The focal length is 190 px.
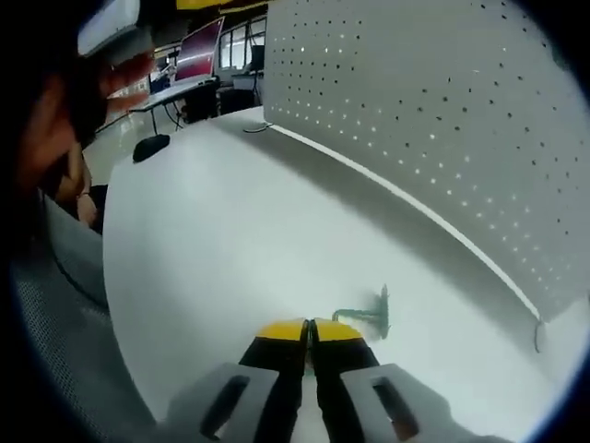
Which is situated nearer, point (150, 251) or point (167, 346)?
point (167, 346)

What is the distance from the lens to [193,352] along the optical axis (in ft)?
0.353

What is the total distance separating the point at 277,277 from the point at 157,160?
355 millimetres

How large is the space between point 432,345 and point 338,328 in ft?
0.368

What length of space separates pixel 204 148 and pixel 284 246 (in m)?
0.283

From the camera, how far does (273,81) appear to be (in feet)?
1.017

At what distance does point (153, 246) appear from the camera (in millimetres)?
166

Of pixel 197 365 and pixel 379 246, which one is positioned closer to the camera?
pixel 197 365

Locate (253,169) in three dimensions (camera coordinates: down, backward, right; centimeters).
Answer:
(-8.4, -27.3, -7.9)

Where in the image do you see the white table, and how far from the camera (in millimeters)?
(230,231), 192 millimeters

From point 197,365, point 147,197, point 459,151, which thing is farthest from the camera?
point 147,197

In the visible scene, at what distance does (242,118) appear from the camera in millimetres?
445

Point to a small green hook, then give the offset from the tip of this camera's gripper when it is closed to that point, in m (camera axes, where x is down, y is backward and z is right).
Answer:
[367,313], offset (0.016, -0.016, 0.039)

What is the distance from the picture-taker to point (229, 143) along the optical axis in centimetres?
33.5

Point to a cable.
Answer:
[252, 131]

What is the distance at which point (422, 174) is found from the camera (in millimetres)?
214

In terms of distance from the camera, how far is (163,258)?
0.521 ft

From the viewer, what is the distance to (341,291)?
0.158 metres

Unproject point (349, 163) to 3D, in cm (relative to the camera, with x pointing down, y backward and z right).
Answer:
(-10.2, -30.3, 7.1)

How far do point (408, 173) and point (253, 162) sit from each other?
22.8cm
